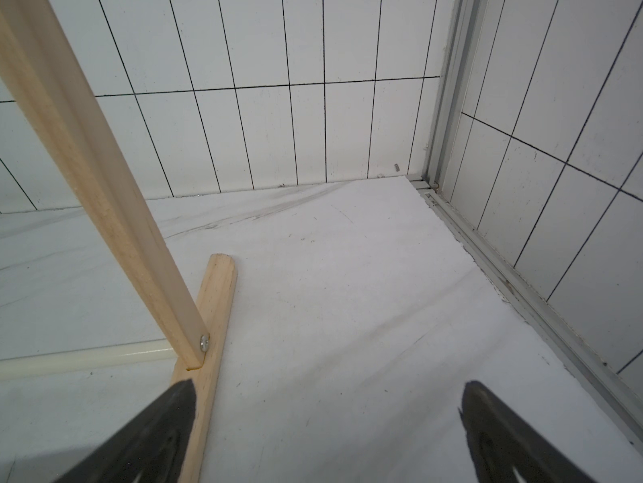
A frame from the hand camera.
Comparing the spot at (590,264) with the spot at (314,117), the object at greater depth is the spot at (314,117).
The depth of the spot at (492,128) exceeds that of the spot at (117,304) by 7.2 centimetres.
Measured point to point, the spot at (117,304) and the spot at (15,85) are 21.2 centimetres apart.
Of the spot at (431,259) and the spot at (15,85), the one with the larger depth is the spot at (431,259).
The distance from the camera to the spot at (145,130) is 38.7 centimetres.
